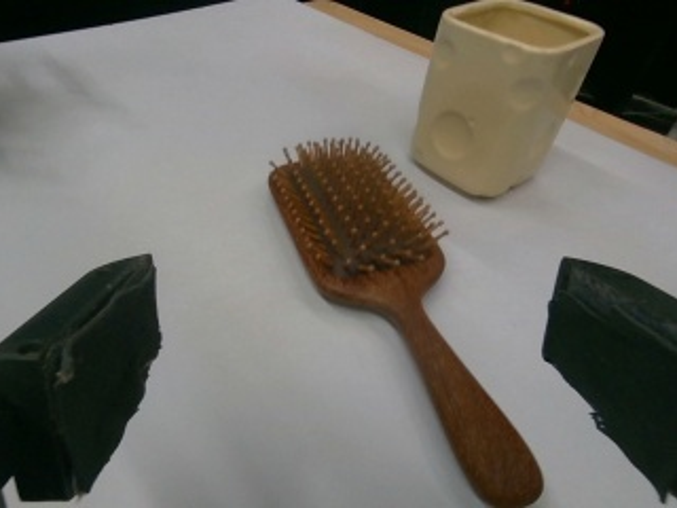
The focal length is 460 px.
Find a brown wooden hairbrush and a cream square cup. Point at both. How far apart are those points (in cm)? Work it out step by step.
Brown wooden hairbrush: at (364, 240), depth ~ 25.6 cm
Cream square cup: at (504, 96), depth ~ 27.4 cm
Offset in the image plane ~ 12.2 cm
Depth offset = 27.4 - 25.6 = 1.8 cm
Straight-line distance = sqrt(offset in the image plane**2 + depth offset**2) = sqrt(12.2**2 + 1.8**2) = 12.3 cm
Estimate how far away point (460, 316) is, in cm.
25.5
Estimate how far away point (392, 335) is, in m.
0.244
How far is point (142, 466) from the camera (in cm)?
19.0
